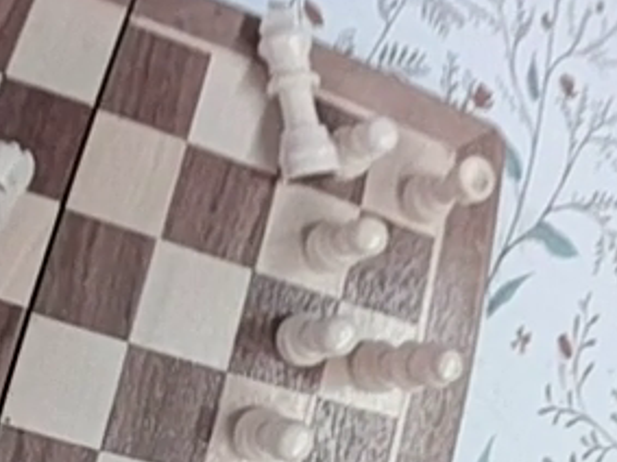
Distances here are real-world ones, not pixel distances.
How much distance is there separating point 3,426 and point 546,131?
0.25 meters

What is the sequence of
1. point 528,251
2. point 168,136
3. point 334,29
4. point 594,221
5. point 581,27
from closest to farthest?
point 168,136
point 334,29
point 528,251
point 594,221
point 581,27

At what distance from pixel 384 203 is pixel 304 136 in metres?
0.04

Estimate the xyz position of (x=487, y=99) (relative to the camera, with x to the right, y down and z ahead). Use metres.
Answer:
(0.076, -0.055, 0.304)

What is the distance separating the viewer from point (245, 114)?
0.23 metres

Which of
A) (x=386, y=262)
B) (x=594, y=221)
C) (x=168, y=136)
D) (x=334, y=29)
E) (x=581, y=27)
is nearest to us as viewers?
(x=168, y=136)

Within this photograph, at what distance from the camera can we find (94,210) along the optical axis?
0.20 meters

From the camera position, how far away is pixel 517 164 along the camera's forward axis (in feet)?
1.00

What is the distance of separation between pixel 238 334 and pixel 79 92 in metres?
0.08

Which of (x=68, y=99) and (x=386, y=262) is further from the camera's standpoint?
(x=386, y=262)

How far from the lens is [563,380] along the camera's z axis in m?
0.30

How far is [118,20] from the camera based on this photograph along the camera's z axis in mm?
213

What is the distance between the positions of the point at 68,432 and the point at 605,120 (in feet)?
0.91

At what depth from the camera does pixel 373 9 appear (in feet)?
0.94

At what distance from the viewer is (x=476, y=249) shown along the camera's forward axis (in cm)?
25.6

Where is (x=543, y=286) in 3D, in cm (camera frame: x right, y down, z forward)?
(9.8, 2.2, 29.9)

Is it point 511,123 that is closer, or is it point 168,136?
point 168,136

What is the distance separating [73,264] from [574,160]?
0.23 meters

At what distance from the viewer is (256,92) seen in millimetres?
228

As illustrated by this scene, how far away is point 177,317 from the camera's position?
20.4 cm

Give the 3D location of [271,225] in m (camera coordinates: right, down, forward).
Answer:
(-0.011, -0.002, 0.222)

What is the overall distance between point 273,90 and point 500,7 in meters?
0.15
